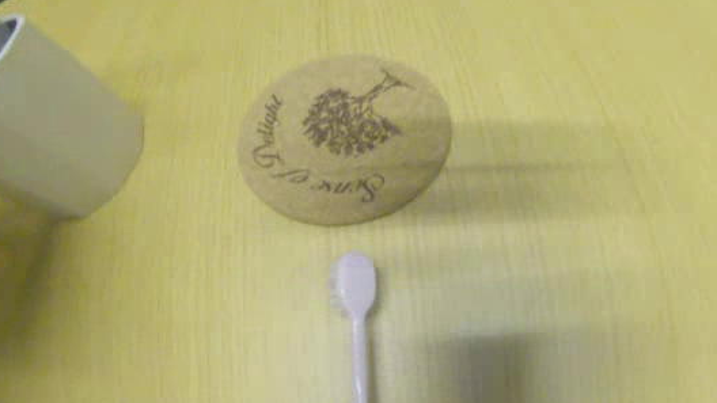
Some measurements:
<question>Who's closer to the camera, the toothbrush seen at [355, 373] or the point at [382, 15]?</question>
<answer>Weighing the toothbrush seen at [355, 373] against the point at [382, 15] for camera distance, the nearer is the toothbrush seen at [355, 373].</answer>
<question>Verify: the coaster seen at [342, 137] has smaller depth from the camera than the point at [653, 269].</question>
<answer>No</answer>
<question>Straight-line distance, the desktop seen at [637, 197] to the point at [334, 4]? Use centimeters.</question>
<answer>The real-world distance between the desktop seen at [637, 197] and the point at [334, 4] is approximately 19.0 cm.</answer>
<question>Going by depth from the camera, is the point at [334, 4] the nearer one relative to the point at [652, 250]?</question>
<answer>No</answer>
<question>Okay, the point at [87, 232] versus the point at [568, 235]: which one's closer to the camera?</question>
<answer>The point at [87, 232] and the point at [568, 235] differ in depth, and the closer of them is the point at [568, 235].</answer>
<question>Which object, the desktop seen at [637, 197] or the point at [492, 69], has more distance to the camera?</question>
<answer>Out of the desktop seen at [637, 197] and the point at [492, 69], the one further from the camera is the point at [492, 69].</answer>
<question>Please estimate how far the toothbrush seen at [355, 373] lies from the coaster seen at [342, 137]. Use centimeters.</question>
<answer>In the real scene, the toothbrush seen at [355, 373] and the coaster seen at [342, 137] are separated by 10.1 cm, point to point.</answer>
